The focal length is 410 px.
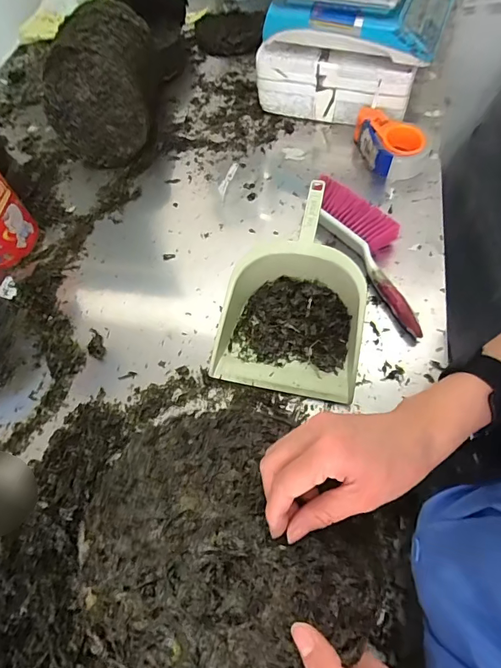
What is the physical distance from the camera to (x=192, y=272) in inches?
29.90

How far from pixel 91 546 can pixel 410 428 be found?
0.726ft

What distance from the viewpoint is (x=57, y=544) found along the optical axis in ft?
1.759

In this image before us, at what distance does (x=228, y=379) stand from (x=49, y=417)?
0.963ft

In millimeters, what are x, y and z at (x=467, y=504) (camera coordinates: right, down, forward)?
(176, 139, 334)

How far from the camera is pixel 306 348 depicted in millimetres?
650

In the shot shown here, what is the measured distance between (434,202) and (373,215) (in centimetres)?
18.9

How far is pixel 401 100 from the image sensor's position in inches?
34.27

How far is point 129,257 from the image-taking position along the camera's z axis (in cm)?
78.8

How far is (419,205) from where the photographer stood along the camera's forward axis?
814mm

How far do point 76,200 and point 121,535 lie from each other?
81.4 centimetres

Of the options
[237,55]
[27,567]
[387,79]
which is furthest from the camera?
[237,55]

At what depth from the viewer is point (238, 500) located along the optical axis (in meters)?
0.299

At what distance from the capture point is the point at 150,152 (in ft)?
3.040

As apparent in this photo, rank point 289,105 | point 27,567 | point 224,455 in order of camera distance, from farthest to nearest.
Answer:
point 289,105
point 27,567
point 224,455

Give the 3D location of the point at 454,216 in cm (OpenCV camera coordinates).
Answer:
(62.0, -35.7, 124.8)

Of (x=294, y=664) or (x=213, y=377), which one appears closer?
(x=294, y=664)

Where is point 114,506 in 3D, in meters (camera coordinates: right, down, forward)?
(-0.093, 0.118, 0.280)

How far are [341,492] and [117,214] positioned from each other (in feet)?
2.520

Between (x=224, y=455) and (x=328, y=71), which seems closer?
(x=224, y=455)

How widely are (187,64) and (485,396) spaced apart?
3.741 feet

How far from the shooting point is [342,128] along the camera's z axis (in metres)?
0.963

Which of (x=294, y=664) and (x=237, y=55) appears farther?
(x=237, y=55)
